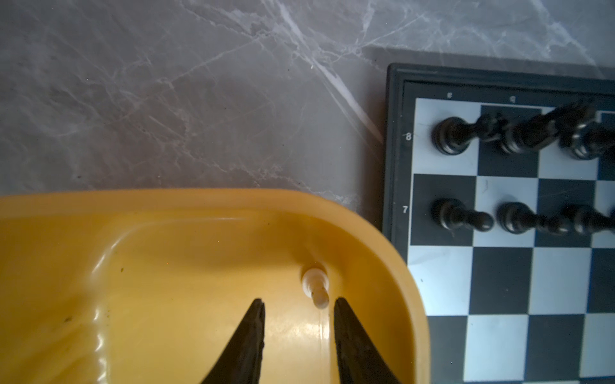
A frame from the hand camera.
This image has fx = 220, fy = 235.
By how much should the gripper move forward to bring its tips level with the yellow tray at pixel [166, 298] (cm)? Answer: roughly 2.2 centimetres
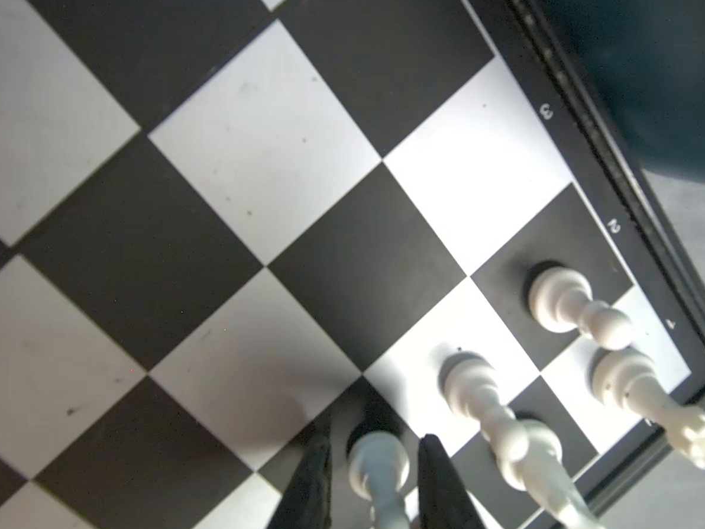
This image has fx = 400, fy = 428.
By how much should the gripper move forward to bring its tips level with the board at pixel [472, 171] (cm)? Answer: roughly 3.1 centimetres
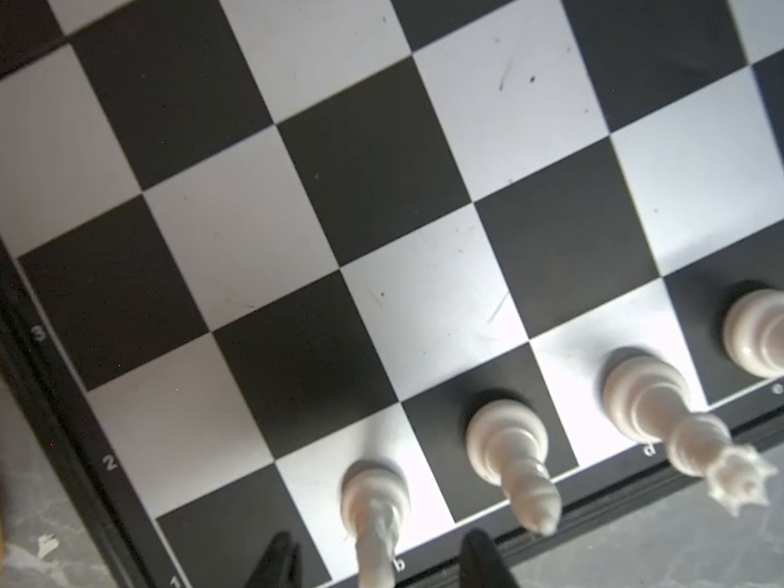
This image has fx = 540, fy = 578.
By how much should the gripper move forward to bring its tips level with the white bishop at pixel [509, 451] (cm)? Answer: roughly 2.9 centimetres
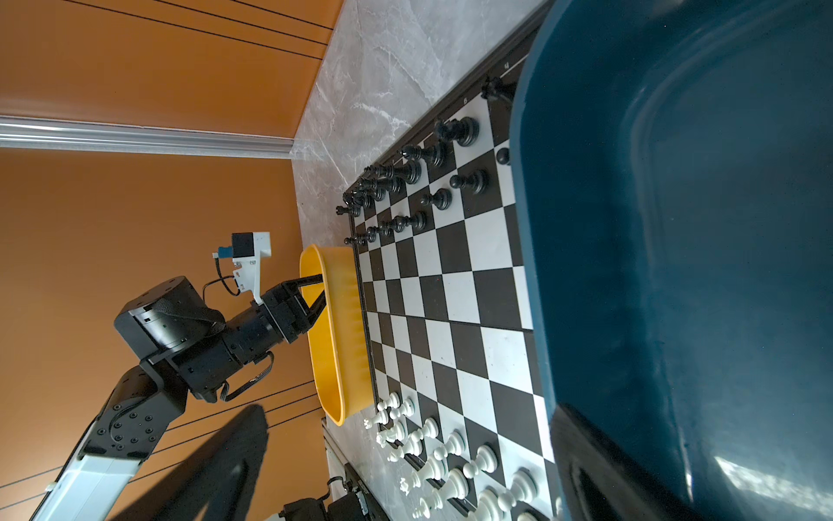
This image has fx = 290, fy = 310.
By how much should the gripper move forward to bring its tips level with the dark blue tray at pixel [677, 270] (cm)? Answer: roughly 4.6 centimetres
